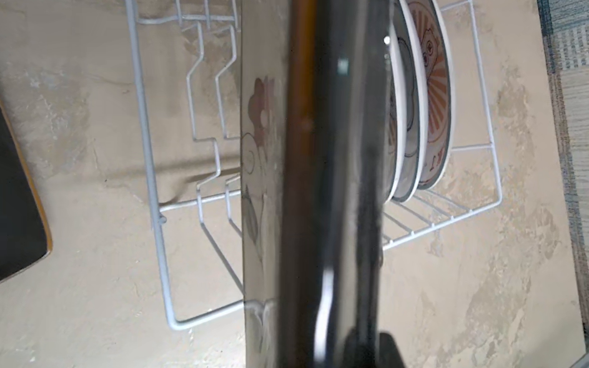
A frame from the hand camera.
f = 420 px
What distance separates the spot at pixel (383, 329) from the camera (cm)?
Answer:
Approximately 49.5 cm
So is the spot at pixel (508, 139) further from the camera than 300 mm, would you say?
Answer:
Yes
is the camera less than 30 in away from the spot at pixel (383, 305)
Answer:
Yes
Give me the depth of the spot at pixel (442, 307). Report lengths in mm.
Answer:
Approximately 538 mm
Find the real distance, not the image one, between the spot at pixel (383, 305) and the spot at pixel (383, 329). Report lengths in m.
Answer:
Approximately 0.025 m
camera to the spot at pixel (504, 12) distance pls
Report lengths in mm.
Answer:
Approximately 595 mm
